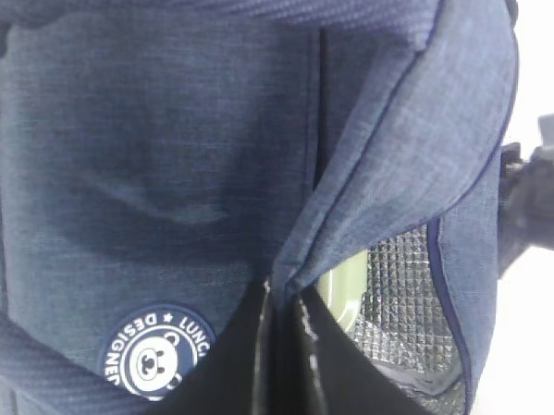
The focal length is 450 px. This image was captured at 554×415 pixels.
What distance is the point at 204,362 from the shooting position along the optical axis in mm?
80

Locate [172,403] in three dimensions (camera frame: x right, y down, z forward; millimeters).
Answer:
(-15, 28, 67)

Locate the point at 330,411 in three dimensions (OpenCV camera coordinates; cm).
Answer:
(0.8, 2.9, 6.5)

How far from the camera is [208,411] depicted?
65 millimetres

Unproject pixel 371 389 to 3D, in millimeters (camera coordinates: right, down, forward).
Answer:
(15, 28, 72)

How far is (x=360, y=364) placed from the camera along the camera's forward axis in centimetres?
8.0

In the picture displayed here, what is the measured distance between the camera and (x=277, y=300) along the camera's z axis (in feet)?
0.35

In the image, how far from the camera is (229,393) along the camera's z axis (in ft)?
0.23

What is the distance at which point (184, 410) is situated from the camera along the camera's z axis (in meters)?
0.07

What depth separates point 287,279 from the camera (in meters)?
0.11

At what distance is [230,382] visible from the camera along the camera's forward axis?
0.07 m

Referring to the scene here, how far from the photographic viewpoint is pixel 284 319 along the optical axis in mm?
104
